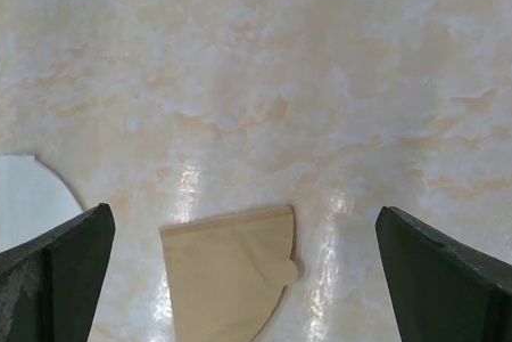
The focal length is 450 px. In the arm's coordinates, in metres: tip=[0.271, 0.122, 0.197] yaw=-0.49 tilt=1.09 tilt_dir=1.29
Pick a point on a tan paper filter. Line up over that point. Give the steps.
Tan paper filter: pixel (229, 266)
Going straight down, the gripper lands at: (340, 227)
Error right in the image ≈ -0.086 m
Error up in the image ≈ -0.029 m
Image right, in the arm's axes = (cos(yaw), sin(yaw)) = (cos(-0.49), sin(-0.49)) = (0.882, -0.471)
Image up, in the arm's axes = (-sin(yaw), cos(yaw)) = (0.471, 0.882)
Move = error right × image right + error up × image up = -0.086 × (0.882, -0.471) + (-0.029) × (0.471, 0.882) = (-0.090, 0.015) m
Goal = tip + move = (0.271, 0.122) + (-0.090, 0.015) = (0.181, 0.137) m
Distance to move = √((-0.090)² + 0.015²) = 0.091 m
Lined up already (within 0.02 m)? 0.091 ≥ 0.02, so no
